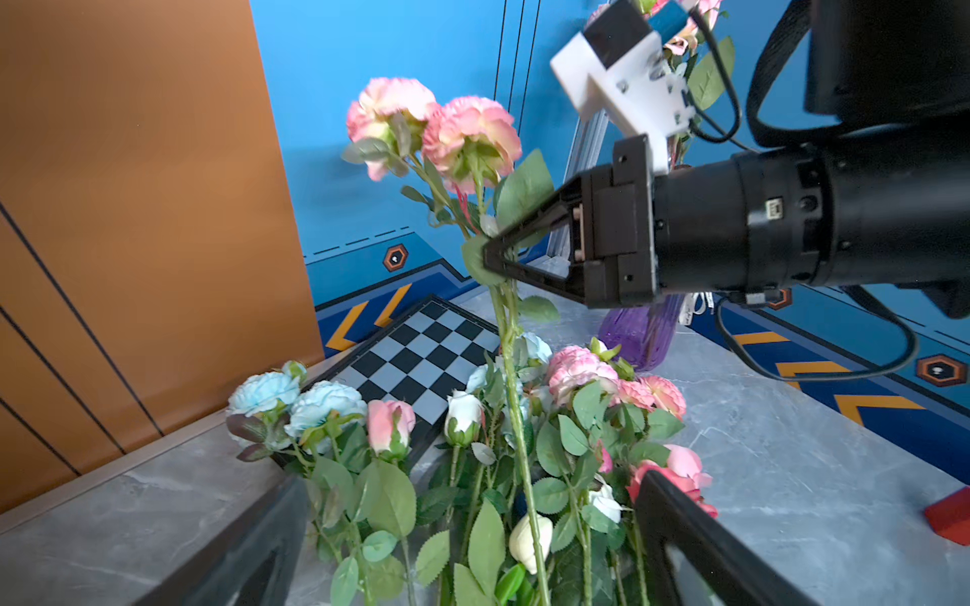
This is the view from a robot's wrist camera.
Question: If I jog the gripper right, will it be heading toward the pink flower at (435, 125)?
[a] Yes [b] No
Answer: [b]

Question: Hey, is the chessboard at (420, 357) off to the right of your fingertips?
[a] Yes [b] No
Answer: [b]

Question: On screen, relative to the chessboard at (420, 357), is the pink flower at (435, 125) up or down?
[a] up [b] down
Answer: [a]

